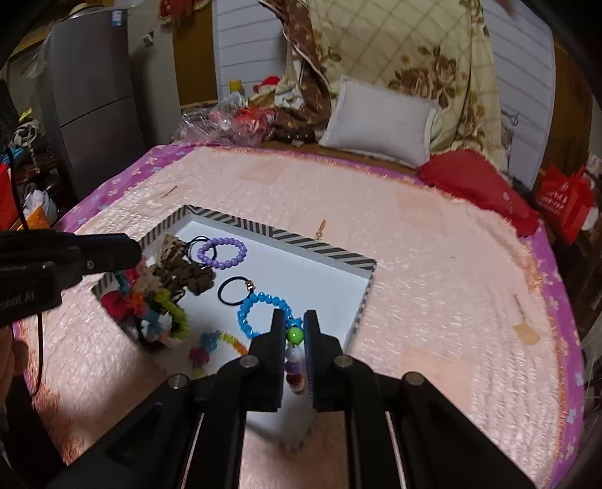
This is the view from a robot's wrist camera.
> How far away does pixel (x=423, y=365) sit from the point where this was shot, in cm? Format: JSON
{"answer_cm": 20}
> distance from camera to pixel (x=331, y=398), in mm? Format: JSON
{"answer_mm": 67}
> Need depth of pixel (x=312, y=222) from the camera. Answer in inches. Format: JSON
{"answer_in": 15}
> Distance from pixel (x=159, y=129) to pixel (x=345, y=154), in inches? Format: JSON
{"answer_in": 58}
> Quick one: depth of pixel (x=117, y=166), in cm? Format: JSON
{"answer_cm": 106}
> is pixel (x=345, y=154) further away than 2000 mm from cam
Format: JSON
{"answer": false}
